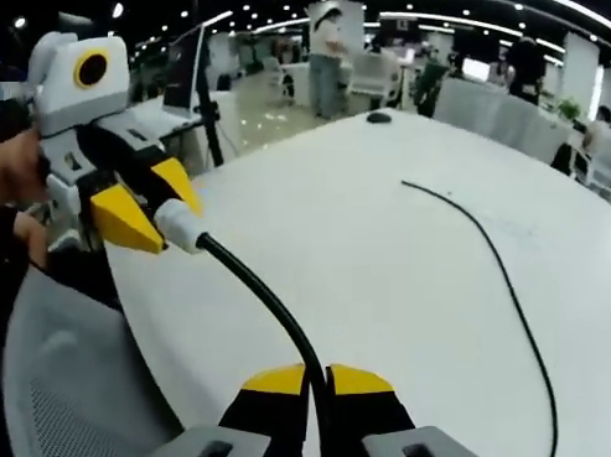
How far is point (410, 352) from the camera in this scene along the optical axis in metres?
0.25

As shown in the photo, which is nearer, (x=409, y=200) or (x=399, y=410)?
(x=399, y=410)

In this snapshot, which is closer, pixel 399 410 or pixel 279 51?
pixel 399 410

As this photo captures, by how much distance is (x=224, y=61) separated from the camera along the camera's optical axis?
14.715ft

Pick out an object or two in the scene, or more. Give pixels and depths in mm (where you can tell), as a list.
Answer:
- cable (270, 301)
- grey mesh chair (72, 425)
- gland (184, 230): 114 mm

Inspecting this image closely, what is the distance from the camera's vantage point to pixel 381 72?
97.24 inches

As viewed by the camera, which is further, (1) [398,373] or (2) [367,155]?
(2) [367,155]

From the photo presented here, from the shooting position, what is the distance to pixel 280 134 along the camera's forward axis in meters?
3.07

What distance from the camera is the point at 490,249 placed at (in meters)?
0.36

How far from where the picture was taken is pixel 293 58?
15.413ft

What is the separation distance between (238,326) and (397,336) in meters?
0.19

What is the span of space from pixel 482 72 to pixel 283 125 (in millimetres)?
2847

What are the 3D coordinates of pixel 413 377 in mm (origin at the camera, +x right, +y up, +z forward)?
(113, -154, 226)

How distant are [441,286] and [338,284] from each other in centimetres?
14.2

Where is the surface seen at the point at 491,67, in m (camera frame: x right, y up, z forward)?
(2.385, 2.120, 2.268)

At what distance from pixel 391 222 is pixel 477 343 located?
247 mm

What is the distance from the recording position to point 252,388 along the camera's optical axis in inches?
3.01

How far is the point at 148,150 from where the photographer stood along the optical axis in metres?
0.15
